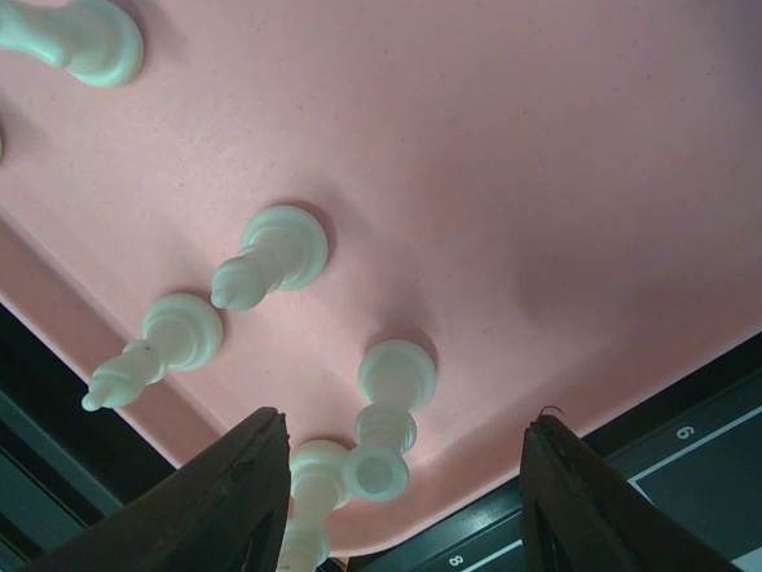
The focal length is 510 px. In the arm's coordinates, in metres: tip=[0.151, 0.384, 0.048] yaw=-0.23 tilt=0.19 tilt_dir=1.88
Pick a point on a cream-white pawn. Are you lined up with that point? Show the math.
Cream-white pawn: at (180, 339)
Where the gripper would land: (411, 432)
Error right in the picture ≈ -0.056 m
Error up in the picture ≈ 0.008 m
Picture right, in the arm's axes = (cos(yaw), sin(yaw)) = (cos(-0.23), sin(-0.23)) = (0.974, -0.228)
Picture up, in the arm's axes = (-sin(yaw), cos(yaw)) = (0.228, 0.974)
Move = error right · picture right + error up · picture up = -0.056 · (0.974, -0.228) + 0.008 · (0.228, 0.974) = (-0.053, 0.021) m
Goal = tip + move = (0.151, 0.384) + (-0.053, 0.021) = (0.098, 0.405) m
Distance to move = √((-0.053)² + 0.021²) = 0.057 m
Lined up (within 0.02 m)? 0.057 ≥ 0.02, so no
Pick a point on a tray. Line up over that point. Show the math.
Tray: at (549, 152)
Where the gripper would land: (411, 432)
Error right in the picture ≈ 0.026 m
Error up in the picture ≈ 0.051 m
Picture right, in the arm's axes = (cos(yaw), sin(yaw)) = (cos(-0.23), sin(-0.23)) = (0.974, -0.228)
Picture up, in the arm's axes = (-sin(yaw), cos(yaw)) = (0.228, 0.974)
Move = error right · picture right + error up · picture up = 0.026 · (0.974, -0.228) + 0.051 · (0.228, 0.974) = (0.037, 0.044) m
Goal = tip + move = (0.151, 0.384) + (0.037, 0.044) = (0.188, 0.428) m
Distance to move = √(0.037² + 0.044²) = 0.057 m
Already lined up (within 0.02 m)? 0.057 ≥ 0.02, so no
